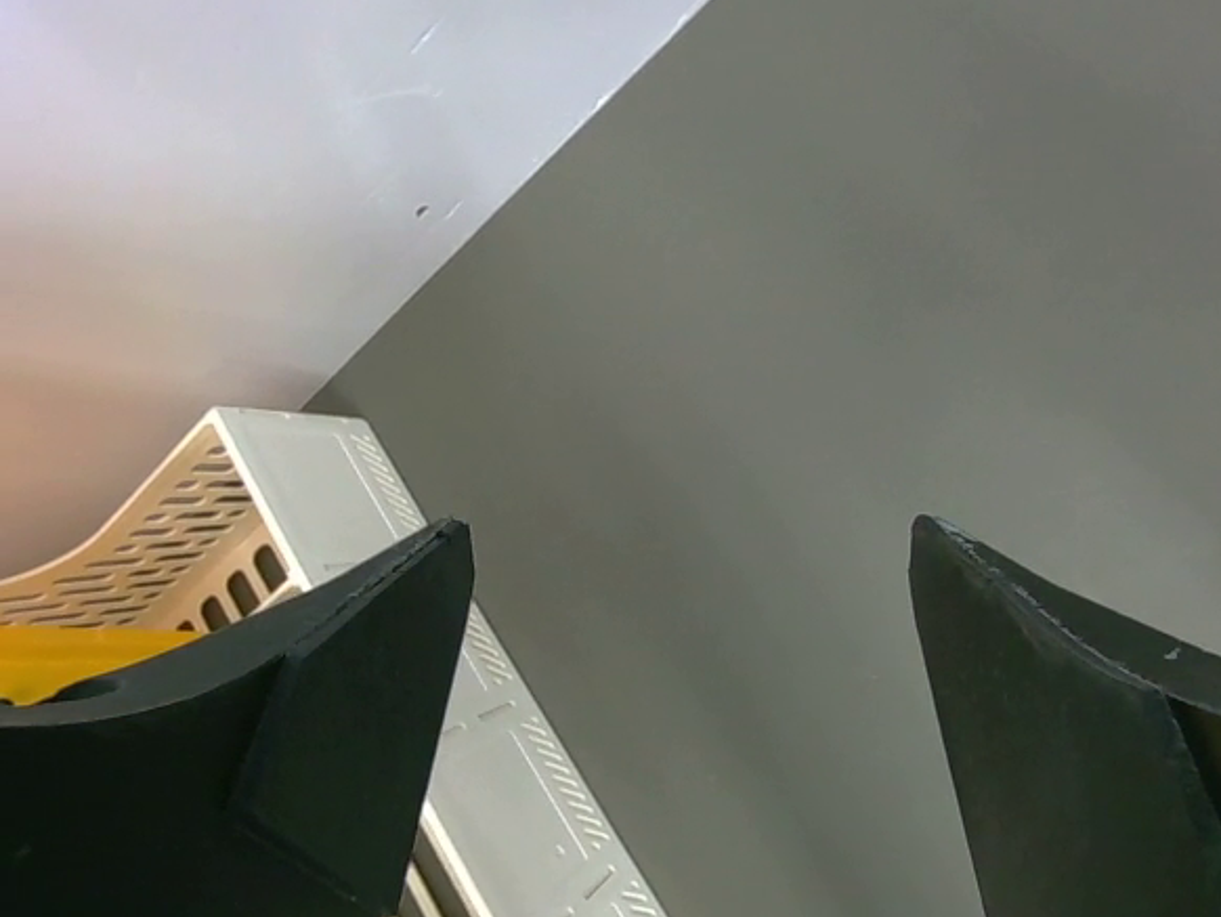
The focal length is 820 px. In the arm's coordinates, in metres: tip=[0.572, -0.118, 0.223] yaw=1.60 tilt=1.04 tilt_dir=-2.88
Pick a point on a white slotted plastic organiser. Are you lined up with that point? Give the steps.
White slotted plastic organiser: at (273, 500)
Spot straight below the gripper: (871, 538)
Error right in the picture ≈ -0.219 m
Error up in the picture ≈ 0.016 m
Picture right, in the arm's axes = (cos(yaw), sin(yaw)) = (cos(1.60), sin(1.60)) = (-0.029, 1.000)
Picture up, in the arm's axes = (-sin(yaw), cos(yaw)) = (-1.000, -0.029)
Move = error right · picture right + error up · picture up = -0.219 · (-0.029, 1.000) + 0.016 · (-1.000, -0.029) = (-0.010, -0.219) m
New position = tip + move = (0.572, -0.118) + (-0.010, -0.219) = (0.562, -0.337) m
Length of the move = √((-0.010)² + (-0.219)²) = 0.219 m
Lined up (within 0.02 m)? 0.219 ≥ 0.02, so no
